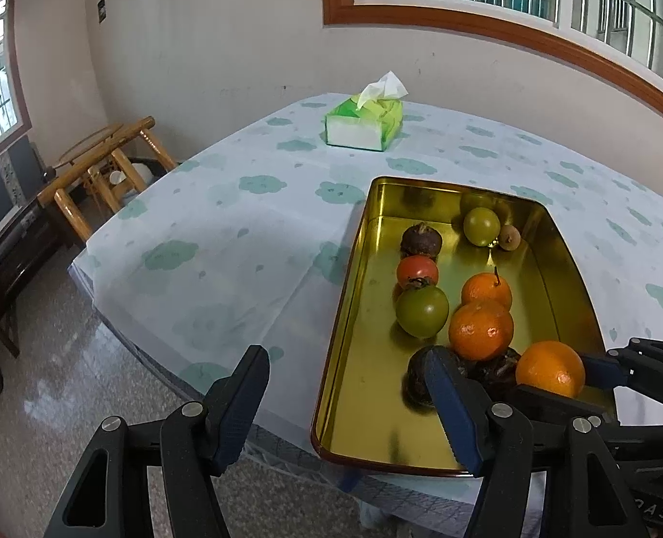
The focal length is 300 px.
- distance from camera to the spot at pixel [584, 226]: 28.4cm.
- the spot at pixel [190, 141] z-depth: 144.7cm.
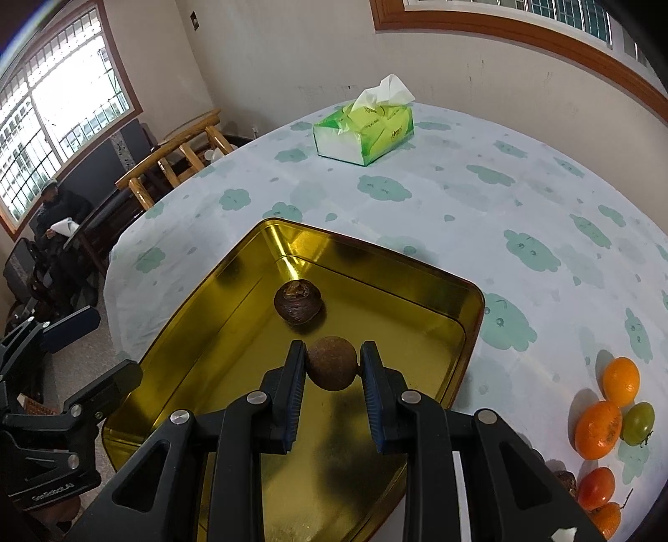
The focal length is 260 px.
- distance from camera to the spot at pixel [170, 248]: 29.4cm.
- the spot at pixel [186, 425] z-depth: 6.1cm.
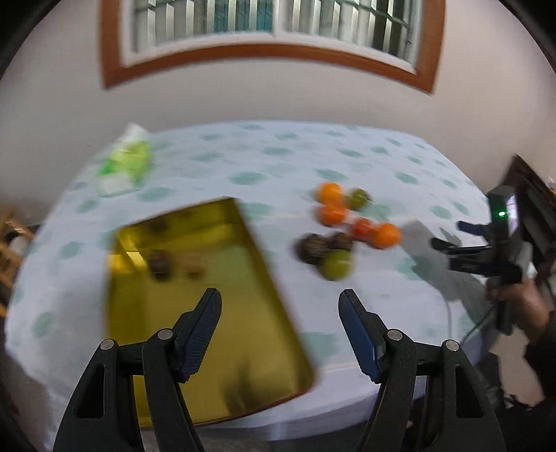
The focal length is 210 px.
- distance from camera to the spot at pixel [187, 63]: 55.8cm.
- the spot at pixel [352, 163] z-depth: 45.6cm.
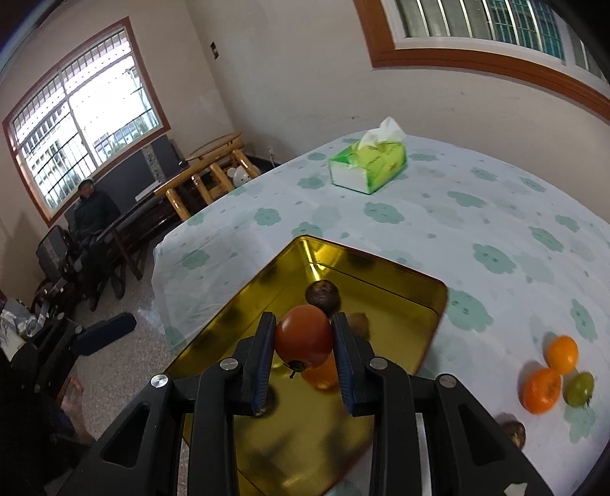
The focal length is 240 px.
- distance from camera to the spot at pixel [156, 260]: 42.1cm.
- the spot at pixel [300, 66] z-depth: 96.5cm.
